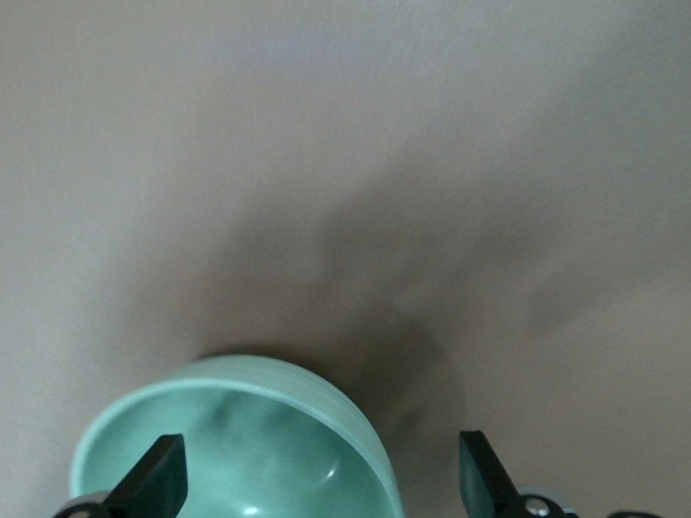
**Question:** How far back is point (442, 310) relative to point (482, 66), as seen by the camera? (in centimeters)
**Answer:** 3.0 cm

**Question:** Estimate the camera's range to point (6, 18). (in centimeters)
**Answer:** 18.4 cm

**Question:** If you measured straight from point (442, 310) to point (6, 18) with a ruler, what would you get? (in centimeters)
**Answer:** 20.9 cm

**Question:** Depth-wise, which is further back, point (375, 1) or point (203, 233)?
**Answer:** point (203, 233)

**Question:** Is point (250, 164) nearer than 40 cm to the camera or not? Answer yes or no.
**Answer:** yes

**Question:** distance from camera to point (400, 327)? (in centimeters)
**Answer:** 20.4 cm

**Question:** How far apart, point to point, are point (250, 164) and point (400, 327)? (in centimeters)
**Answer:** 9.4 cm

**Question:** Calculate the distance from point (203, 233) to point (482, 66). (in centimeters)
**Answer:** 13.0 cm

